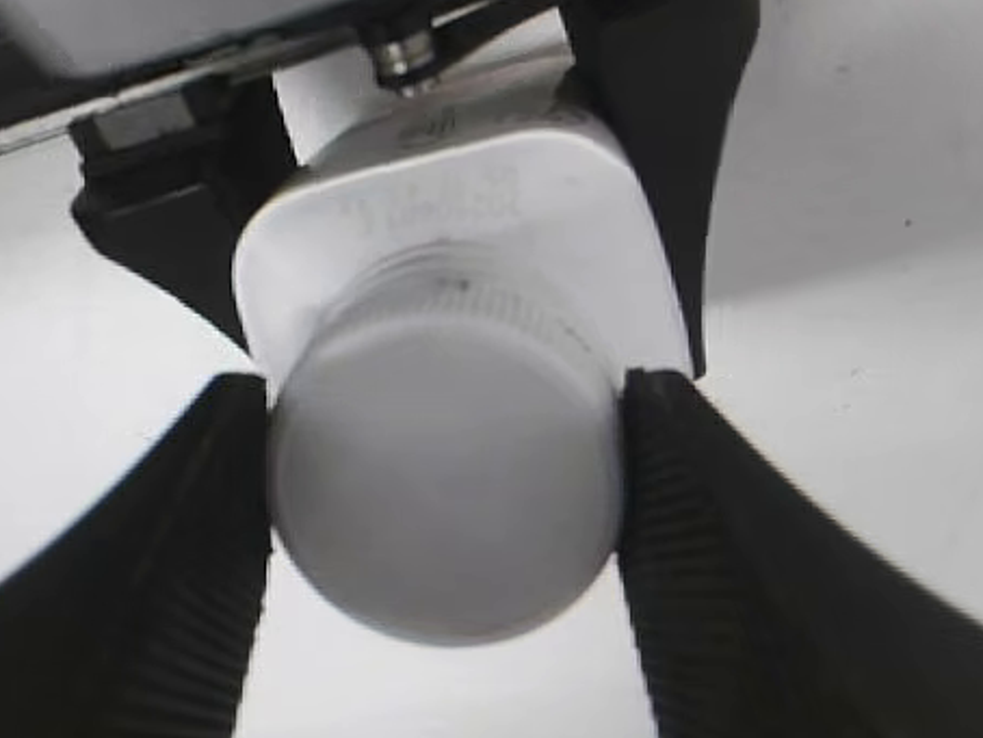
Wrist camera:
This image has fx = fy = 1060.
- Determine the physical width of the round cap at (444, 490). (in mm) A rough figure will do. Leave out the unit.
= 37
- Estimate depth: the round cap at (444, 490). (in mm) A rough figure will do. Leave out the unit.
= 112
